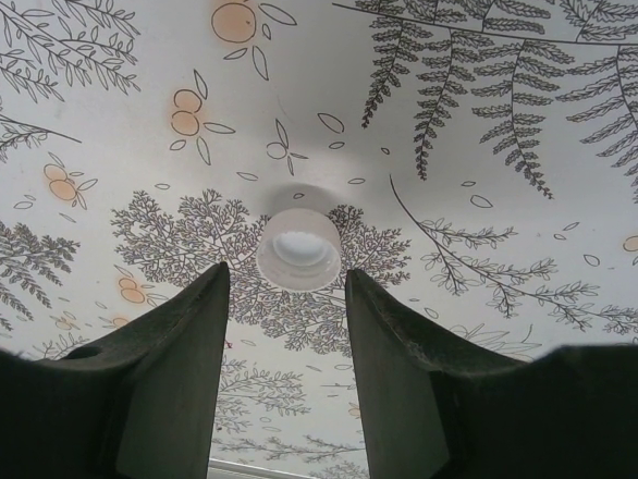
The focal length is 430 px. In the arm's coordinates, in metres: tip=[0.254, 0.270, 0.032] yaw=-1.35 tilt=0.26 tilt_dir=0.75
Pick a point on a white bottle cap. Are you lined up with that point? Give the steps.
White bottle cap: at (297, 256)
Where the gripper would land: (292, 246)
Gap right in the picture ~ 0.002 m
Gap up in the picture ~ -0.005 m
Picture right, in the arm's axes = (cos(yaw), sin(yaw)) = (cos(-1.35), sin(-1.35)) = (0.219, -0.976)
Picture up, in the arm's axes = (-sin(yaw), cos(yaw)) = (0.976, 0.219)
Move = gap right * picture right + gap up * picture up = 0.002 * (0.219, -0.976) + (-0.005) * (0.976, 0.219) = (-0.004, -0.003) m
Target = tip + move = (0.254, 0.270) + (-0.004, -0.003) = (0.250, 0.267) m
Distance to move = sqrt((-0.004)**2 + (-0.003)**2) = 0.005 m
Lined up (within 0.02 m)? 0.005 < 0.02, so yes
